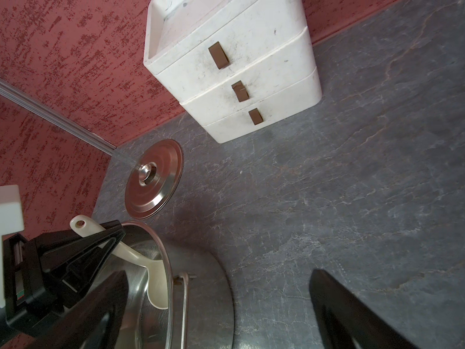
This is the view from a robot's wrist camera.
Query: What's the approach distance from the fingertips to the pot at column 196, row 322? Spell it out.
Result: eighty-five millimetres
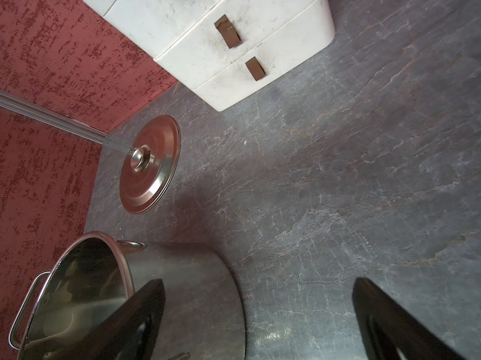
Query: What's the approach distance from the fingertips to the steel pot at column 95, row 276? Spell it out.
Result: one hundred fifty-nine millimetres
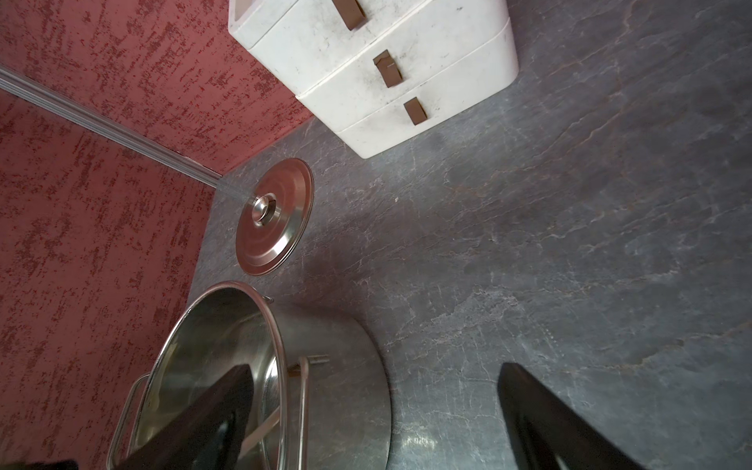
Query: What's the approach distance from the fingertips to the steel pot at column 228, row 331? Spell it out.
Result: two hundred three millimetres
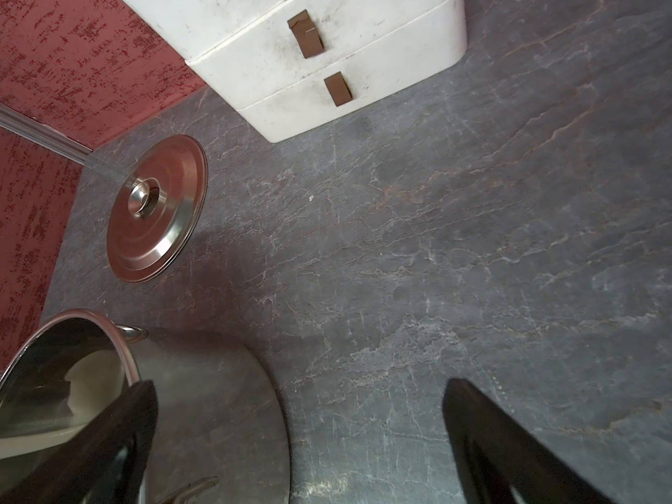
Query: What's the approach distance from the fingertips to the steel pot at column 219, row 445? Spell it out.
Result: seventy-four millimetres
